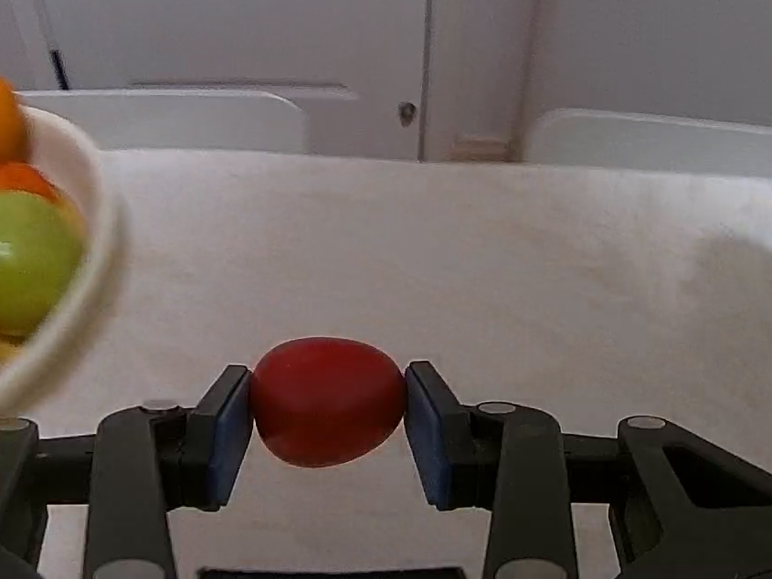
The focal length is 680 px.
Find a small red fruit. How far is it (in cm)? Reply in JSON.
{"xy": [327, 399], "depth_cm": 13.5}
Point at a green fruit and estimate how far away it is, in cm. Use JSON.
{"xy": [12, 255], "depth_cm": 22.5}
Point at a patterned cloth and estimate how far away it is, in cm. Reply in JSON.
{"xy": [591, 296], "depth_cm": 26.7}
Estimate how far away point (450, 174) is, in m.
0.32
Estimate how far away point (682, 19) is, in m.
0.52
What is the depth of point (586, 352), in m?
0.25
